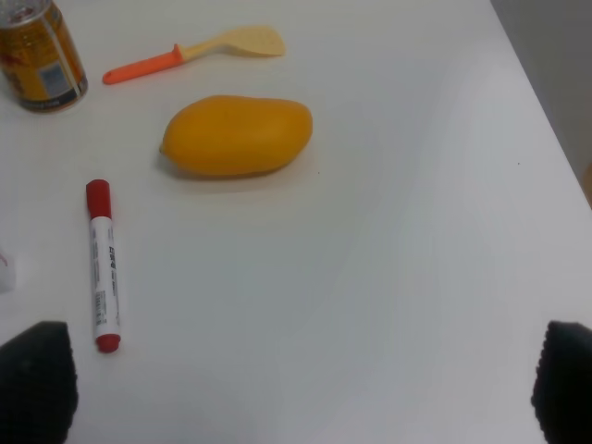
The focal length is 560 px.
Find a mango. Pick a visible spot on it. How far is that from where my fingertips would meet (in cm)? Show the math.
Where the fingertips would meet: at (309, 362), depth ~ 12.0 cm
Mango: at (225, 134), depth ~ 43.9 cm
Forward = object depth - fingertip depth = 43.9 - 12.0 = 31.9 cm
Right of the fingertips ~ -5.9 cm
Down from the fingertips ~ -9.9 cm
Straight-line distance = sqrt(forward**2 + right**2 + down**2) = sqrt(31.9**2 + (-5.9)**2 + (-9.9)**2) = 33.9 cm
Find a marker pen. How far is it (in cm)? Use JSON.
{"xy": [105, 304], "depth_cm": 40.6}
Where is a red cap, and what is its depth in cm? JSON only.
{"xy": [97, 189], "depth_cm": 45.1}
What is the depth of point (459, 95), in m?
0.543
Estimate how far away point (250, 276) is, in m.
0.425
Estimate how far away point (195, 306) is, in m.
0.410
